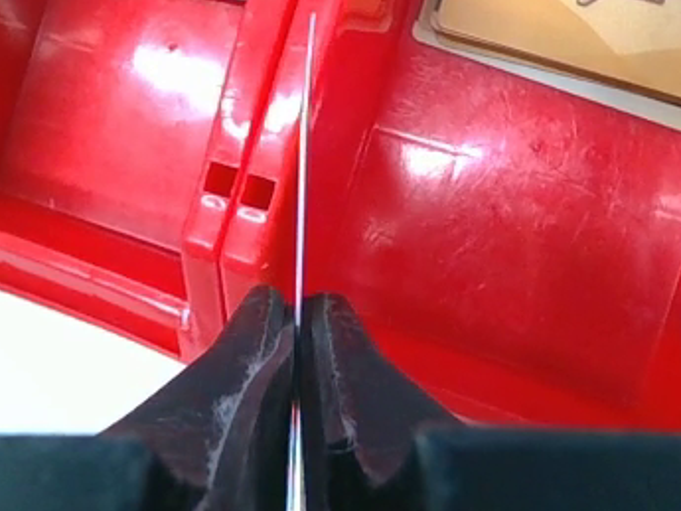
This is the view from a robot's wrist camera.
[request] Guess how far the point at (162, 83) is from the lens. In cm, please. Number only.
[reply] 24.8
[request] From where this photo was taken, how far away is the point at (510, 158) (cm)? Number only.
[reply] 22.8
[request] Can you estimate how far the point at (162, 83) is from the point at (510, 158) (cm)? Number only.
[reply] 11.3
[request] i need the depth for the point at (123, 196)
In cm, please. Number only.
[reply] 25.2
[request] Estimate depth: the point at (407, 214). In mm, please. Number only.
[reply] 234
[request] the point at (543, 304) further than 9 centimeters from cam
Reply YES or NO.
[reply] YES
